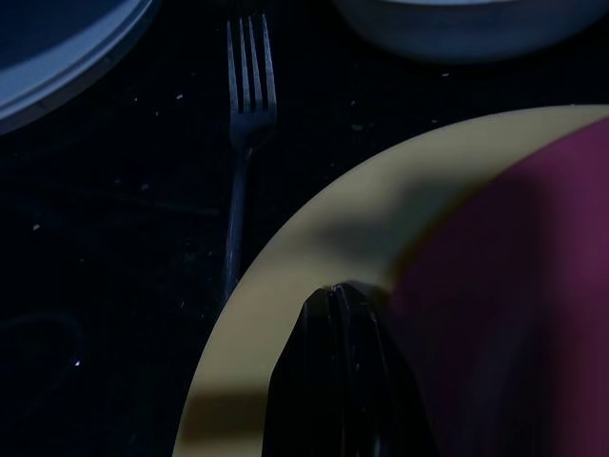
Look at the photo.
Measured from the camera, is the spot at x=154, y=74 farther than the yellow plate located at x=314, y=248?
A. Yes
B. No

A.

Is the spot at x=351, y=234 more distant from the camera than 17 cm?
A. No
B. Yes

A.

